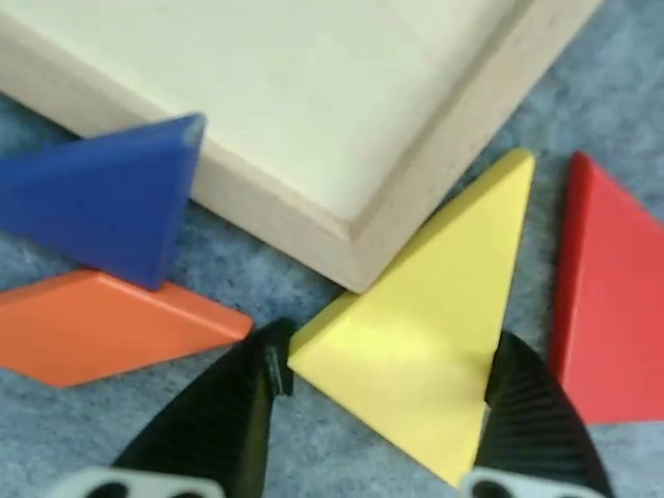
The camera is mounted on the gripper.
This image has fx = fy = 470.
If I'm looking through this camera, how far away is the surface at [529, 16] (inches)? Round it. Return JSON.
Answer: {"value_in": 3}
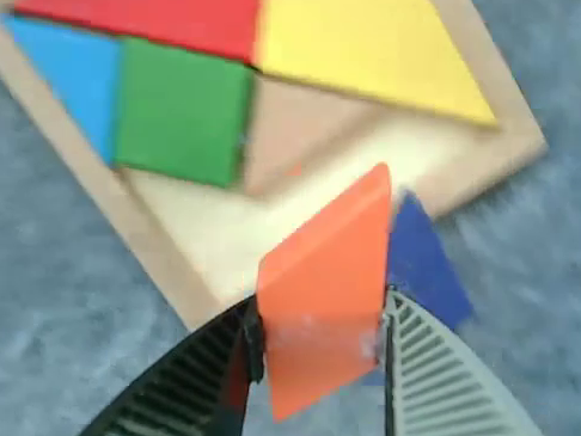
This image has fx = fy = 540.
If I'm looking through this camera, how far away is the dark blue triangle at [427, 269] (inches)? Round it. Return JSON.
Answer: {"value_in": 6}
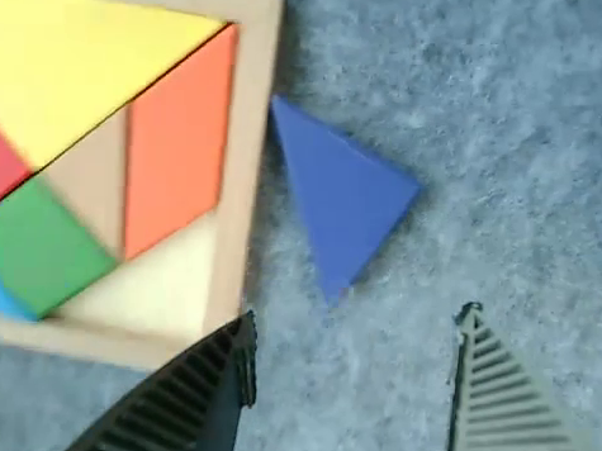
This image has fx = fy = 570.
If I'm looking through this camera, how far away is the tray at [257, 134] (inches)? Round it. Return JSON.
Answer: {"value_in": 6}
